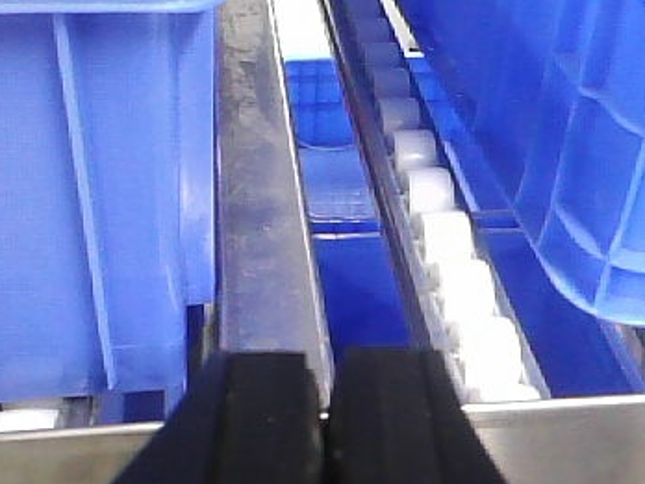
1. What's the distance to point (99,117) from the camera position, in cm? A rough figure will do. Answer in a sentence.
From where the picture was taken, point (99,117) is about 24 cm away.
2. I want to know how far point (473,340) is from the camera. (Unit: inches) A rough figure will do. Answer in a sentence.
The estimated depth of point (473,340) from the camera is 14 in.
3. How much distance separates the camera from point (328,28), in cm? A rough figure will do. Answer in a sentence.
The estimated depth of point (328,28) from the camera is 59 cm.
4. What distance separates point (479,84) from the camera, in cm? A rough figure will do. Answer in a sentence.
The distance from the camera to point (479,84) is 45 cm.
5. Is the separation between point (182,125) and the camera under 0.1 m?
Nope
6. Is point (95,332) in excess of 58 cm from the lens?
Nope
